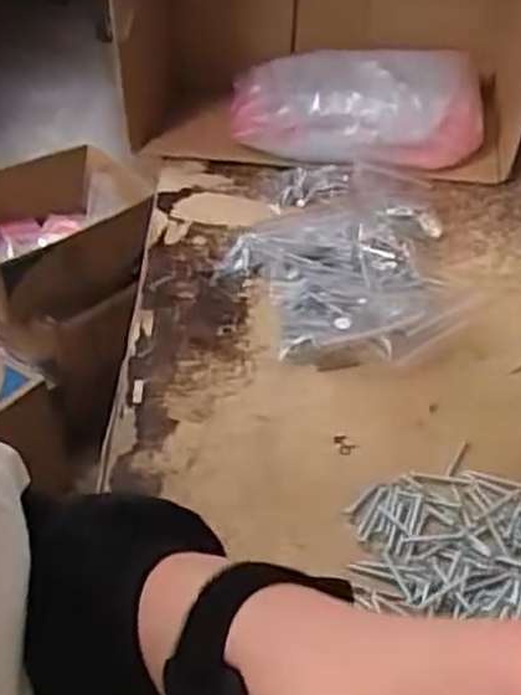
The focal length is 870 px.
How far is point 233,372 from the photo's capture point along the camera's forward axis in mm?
539

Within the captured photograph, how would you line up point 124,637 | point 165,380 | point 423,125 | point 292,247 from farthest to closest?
point 423,125
point 292,247
point 165,380
point 124,637

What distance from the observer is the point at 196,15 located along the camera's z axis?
77.0cm

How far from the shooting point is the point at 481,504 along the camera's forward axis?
0.456 metres

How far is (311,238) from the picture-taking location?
611mm

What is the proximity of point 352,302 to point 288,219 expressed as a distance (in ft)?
0.415

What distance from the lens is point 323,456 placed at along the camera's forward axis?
1.615ft

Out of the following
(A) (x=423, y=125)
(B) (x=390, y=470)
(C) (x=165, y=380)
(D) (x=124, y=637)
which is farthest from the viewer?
(A) (x=423, y=125)

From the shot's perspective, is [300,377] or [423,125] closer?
[300,377]

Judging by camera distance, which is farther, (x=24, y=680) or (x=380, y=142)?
(x=380, y=142)

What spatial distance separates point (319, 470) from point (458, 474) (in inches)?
3.04

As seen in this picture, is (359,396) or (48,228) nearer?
(359,396)

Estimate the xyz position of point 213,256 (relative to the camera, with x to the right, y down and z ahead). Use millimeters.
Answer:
(-33, -66, 636)

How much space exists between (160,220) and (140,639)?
1.416 feet

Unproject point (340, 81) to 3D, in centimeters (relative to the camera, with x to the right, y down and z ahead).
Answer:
(6.4, -21.1, 69.7)

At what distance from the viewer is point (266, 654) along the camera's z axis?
0.780 feet

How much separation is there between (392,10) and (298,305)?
1.063 feet

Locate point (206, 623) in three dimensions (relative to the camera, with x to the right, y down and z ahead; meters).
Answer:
(-0.016, 0.084, 0.262)

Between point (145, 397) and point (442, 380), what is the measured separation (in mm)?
182

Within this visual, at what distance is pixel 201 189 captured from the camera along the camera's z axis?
71.5cm

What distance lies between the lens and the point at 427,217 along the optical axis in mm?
647

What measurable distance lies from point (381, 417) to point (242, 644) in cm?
27.8

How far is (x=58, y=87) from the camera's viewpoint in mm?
2665
